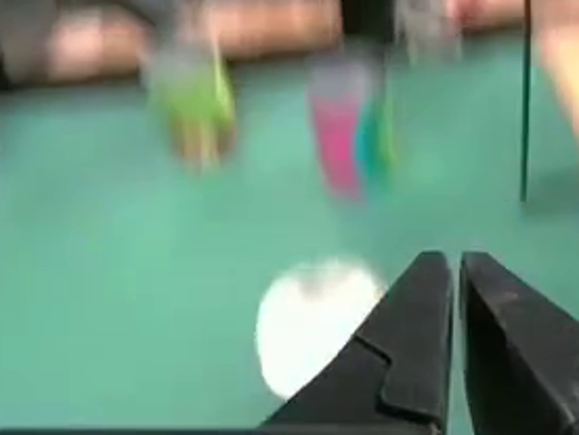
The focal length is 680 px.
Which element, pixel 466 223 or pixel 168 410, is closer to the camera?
pixel 168 410

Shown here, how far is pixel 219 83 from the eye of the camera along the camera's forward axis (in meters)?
0.561

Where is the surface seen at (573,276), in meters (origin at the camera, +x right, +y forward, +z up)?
(0.184, 0.426, -0.039)

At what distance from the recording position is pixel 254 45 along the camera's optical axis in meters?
0.699

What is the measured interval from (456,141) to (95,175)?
0.308 meters

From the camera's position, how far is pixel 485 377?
0.278 ft

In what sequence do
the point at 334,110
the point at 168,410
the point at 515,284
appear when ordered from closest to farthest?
1. the point at 515,284
2. the point at 168,410
3. the point at 334,110

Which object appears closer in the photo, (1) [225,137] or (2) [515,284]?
(2) [515,284]

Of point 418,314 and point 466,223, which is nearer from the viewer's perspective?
point 418,314

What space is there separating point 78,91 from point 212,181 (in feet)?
0.760

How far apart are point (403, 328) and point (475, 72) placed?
0.582m

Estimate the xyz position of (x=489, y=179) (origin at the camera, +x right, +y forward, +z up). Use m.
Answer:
(0.153, 0.508, 0.029)

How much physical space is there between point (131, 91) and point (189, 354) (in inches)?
13.72

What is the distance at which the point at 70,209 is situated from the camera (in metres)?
0.588

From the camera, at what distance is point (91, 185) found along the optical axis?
0.605m

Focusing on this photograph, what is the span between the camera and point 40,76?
2.363 feet

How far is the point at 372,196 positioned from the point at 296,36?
0.798 ft

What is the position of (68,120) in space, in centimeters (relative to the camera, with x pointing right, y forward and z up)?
(-20.8, 69.2, 9.4)

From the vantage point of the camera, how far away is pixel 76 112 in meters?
0.703

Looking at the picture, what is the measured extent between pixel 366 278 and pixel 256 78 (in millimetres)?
388

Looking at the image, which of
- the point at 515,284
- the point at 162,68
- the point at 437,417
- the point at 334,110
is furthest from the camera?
the point at 162,68

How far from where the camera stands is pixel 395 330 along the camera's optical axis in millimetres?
77

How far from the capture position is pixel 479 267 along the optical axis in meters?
0.096
